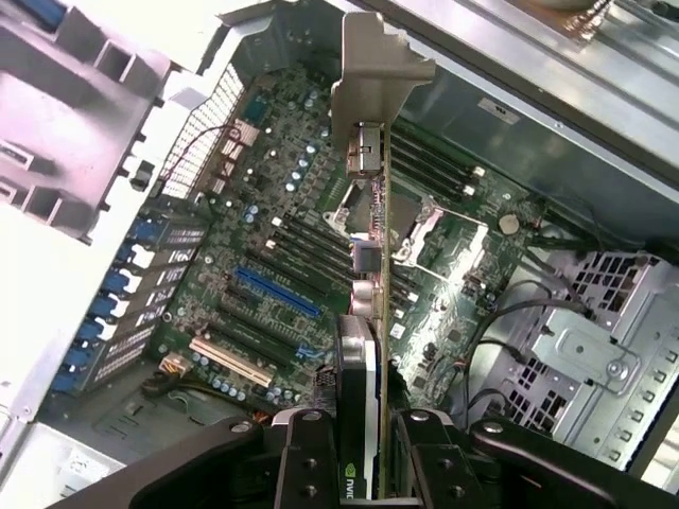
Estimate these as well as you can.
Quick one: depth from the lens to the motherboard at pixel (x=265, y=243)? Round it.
41 cm, roughly.

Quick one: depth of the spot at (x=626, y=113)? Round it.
43 cm, roughly.

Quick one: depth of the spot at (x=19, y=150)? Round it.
39 cm, roughly.

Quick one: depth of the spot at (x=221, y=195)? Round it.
40 cm, roughly.

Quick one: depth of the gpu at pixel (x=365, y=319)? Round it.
15 cm, roughly.

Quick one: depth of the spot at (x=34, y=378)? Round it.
26 cm, roughly.

